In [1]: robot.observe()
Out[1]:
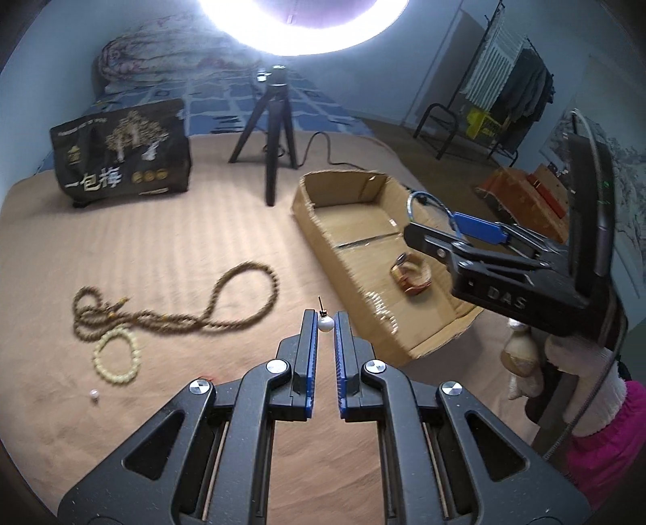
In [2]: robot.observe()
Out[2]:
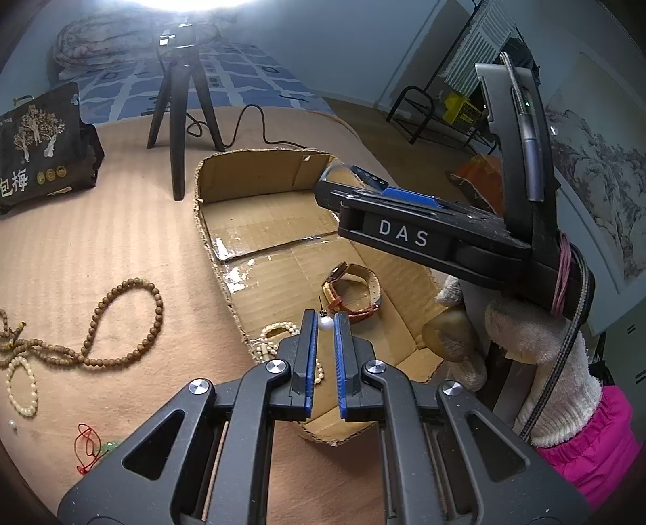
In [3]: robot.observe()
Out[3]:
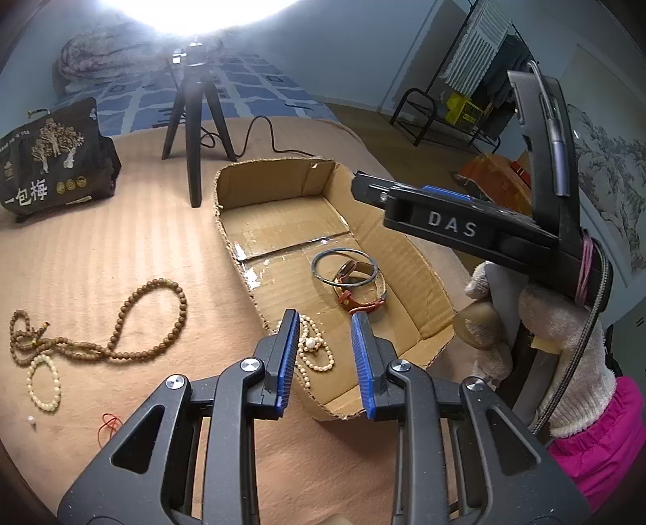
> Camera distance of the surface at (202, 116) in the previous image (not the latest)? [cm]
About 36.4 cm.
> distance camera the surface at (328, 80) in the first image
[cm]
About 142.1 cm.
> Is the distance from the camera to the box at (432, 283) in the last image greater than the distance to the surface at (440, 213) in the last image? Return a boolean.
True
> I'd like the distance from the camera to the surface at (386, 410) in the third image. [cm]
About 6.2 cm.
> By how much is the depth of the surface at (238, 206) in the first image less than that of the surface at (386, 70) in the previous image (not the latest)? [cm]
119.5 cm.
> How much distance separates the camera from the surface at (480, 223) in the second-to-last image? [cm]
About 8.8 cm.
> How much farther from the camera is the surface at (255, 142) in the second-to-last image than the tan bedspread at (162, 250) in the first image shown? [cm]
10.5 cm.
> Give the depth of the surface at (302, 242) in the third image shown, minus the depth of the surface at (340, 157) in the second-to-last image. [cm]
-13.9 cm.
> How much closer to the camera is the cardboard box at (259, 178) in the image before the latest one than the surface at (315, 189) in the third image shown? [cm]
7.4 cm.
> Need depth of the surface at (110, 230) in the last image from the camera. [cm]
About 21.7 cm.
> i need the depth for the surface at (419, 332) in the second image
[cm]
About 23.9 cm.
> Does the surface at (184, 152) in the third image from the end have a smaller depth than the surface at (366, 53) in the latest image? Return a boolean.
True
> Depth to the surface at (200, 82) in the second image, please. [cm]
About 21.4 cm.
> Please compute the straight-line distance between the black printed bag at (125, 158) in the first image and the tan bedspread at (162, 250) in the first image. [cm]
About 15.1 cm.
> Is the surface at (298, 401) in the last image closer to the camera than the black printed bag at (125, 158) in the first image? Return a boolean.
True
